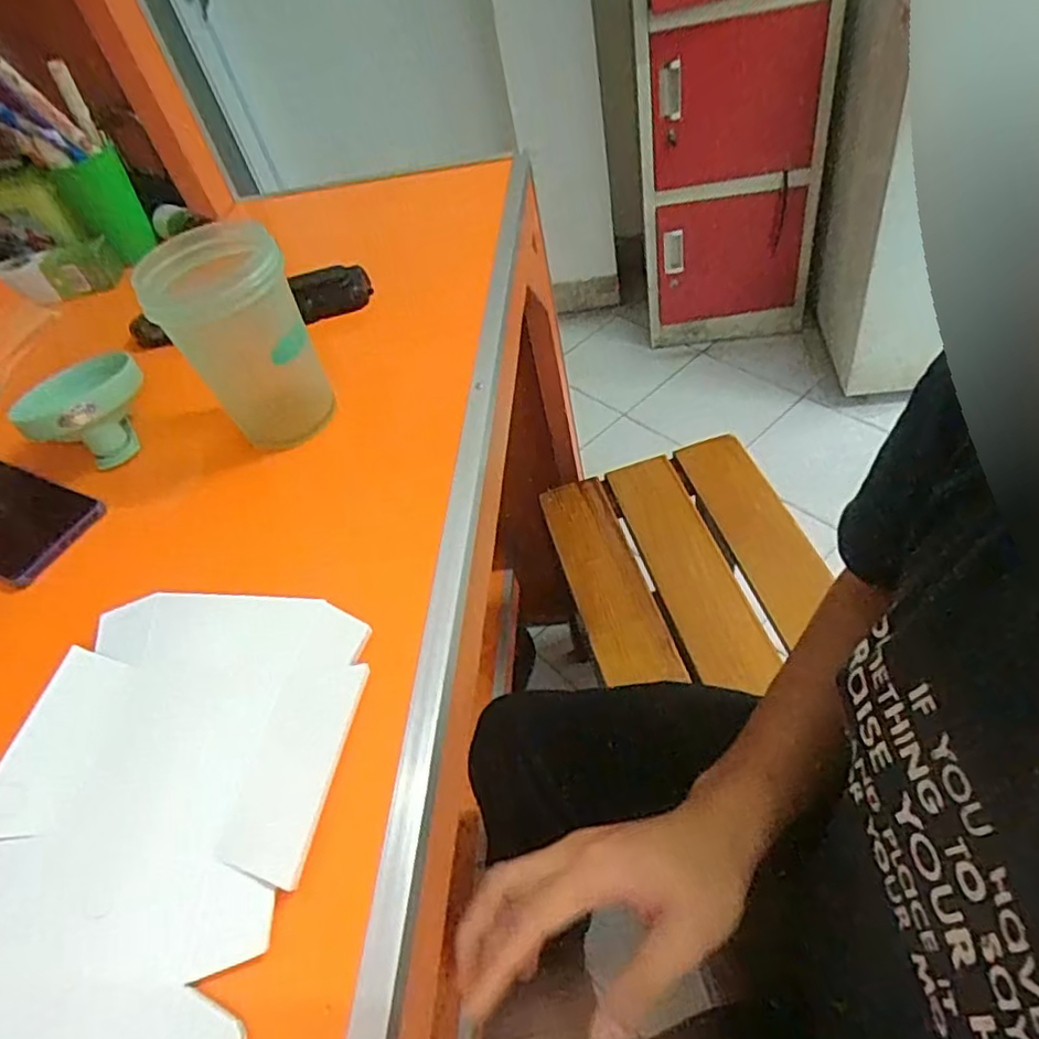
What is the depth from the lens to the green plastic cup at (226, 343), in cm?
49.3
